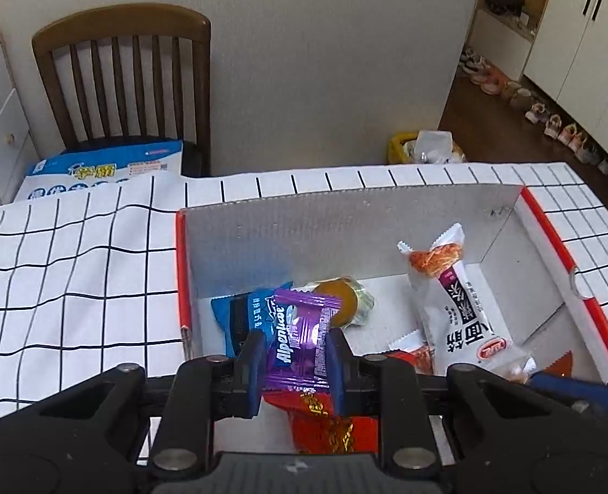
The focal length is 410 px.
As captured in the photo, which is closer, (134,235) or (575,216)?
(134,235)

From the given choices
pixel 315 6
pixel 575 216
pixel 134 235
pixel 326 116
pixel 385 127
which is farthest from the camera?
pixel 385 127

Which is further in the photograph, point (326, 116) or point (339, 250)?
point (326, 116)

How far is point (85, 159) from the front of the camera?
86.9 centimetres

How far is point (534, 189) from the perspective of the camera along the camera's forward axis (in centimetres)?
47.3

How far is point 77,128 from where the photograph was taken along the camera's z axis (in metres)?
0.933

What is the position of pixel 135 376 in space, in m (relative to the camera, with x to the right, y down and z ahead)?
(-0.040, 0.031, 0.088)

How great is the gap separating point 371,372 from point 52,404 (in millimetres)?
77

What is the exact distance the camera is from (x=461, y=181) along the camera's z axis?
46.2cm

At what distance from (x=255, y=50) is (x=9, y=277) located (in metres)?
0.835

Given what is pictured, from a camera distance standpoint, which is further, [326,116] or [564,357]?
[326,116]

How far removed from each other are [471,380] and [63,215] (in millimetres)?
408

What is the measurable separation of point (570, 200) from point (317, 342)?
491 mm

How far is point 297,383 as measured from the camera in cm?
14.4

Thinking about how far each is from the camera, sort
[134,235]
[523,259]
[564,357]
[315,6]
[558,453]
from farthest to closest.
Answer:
1. [315,6]
2. [134,235]
3. [523,259]
4. [564,357]
5. [558,453]

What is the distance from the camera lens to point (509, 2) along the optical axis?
7.120ft

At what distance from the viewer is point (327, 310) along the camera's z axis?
0.155m

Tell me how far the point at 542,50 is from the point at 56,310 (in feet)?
8.575

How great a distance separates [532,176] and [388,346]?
1.167ft

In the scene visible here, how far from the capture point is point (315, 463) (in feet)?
0.199

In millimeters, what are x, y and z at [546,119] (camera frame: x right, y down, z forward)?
(1464, -762, 2051)

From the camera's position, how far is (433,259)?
0.271 metres

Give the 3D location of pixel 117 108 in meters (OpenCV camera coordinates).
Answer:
(-0.473, -0.353, 0.921)
